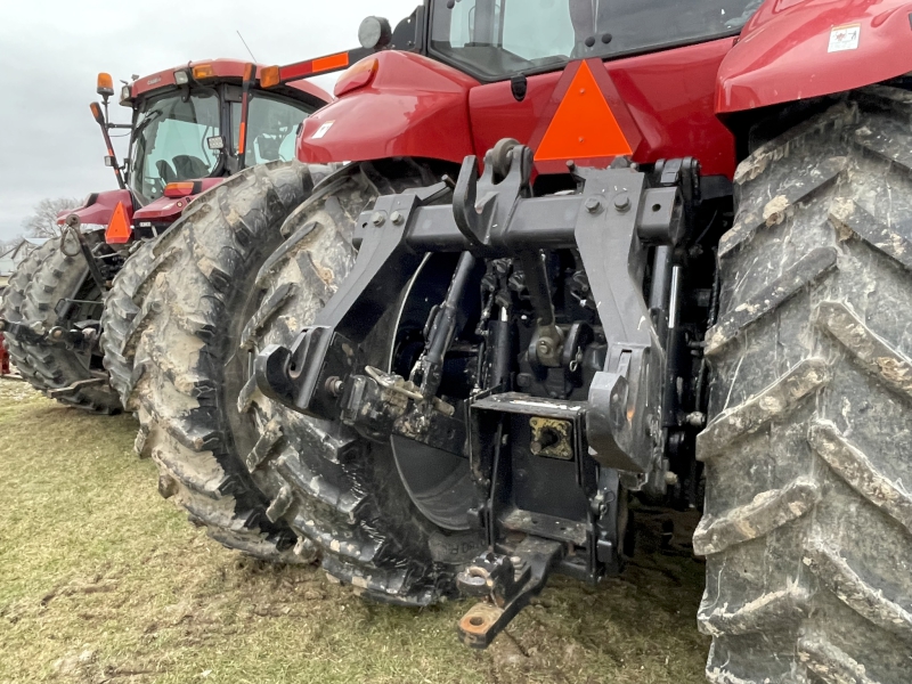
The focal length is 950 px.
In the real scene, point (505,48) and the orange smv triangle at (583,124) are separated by 0.71 meters, point to point.
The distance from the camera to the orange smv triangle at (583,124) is 3.21 meters.
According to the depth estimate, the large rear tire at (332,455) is 3.10 meters from the camera.
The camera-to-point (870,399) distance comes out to 2.29 meters.
